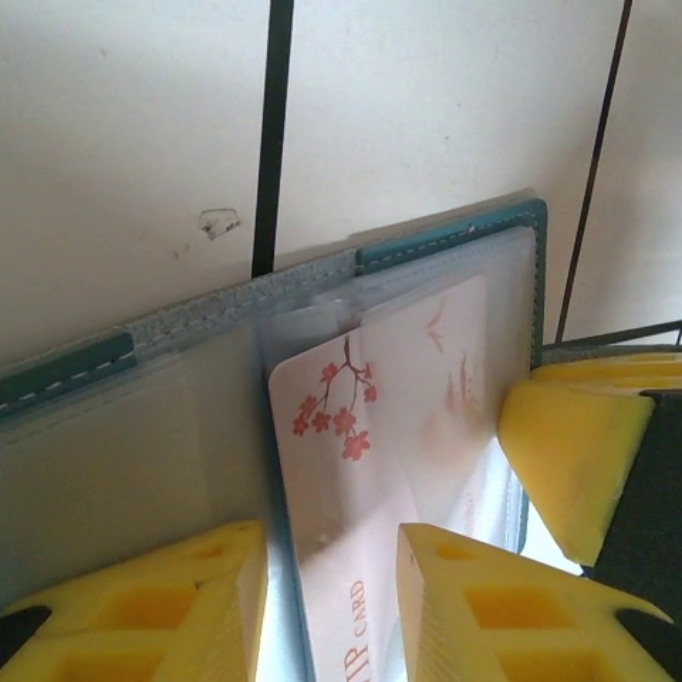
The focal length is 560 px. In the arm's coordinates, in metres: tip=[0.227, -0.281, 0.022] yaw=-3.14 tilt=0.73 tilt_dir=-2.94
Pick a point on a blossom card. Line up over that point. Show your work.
Blossom card: pixel (368, 483)
Where the gripper would land: (308, 532)
Gap right in the image ≈ 0.015 m
Gap up in the image ≈ 0.003 m
Image right, in the arm's axes = (cos(yaw), sin(yaw)) = (cos(-3.14), sin(-3.14)) = (-1.000, -0.002)
Image up, in the arm's axes = (-sin(yaw), cos(yaw)) = (0.002, -1.000)
Move = gap right · image right + gap up · image up = 0.015 · (-1.000, -0.002) + 0.003 · (0.002, -1.000) = (-0.015, -0.003) m
Target = tip + move = (0.227, -0.281) + (-0.015, -0.003) = (0.212, -0.284) m
Length of the move = √((-0.015)² + (-0.003)²) = 0.015 m
Lined up to begin with (within 0.02 m)? 0.015 < 0.02, so yes
